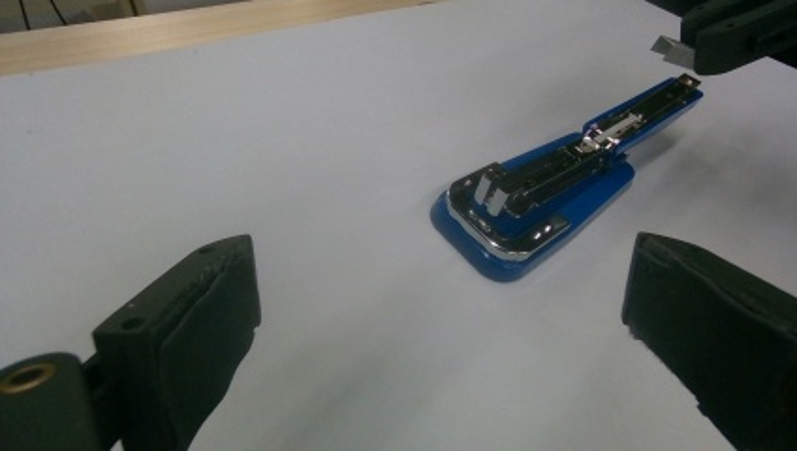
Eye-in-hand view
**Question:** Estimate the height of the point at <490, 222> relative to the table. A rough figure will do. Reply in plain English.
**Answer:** It's 2 cm up.

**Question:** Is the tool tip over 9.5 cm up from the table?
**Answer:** No

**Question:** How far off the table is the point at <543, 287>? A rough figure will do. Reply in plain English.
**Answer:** Its height is 0 cm.

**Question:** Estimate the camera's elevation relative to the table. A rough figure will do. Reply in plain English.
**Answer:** The camera is at 16 cm.

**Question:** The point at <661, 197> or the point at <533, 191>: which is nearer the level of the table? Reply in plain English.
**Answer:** The point at <661, 197> is lower.

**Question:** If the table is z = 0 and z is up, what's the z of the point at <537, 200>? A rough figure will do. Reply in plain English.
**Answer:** It's 3 cm up.

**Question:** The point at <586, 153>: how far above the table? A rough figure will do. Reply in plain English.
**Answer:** Its height is 3 cm.

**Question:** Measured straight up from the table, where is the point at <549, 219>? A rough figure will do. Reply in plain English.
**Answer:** It's 2 cm up.

